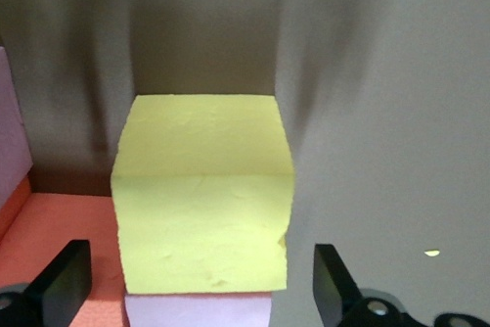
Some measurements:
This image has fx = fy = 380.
To fit around the dimpled yellow block at (202, 176), the fingers should spread 5.7 cm.
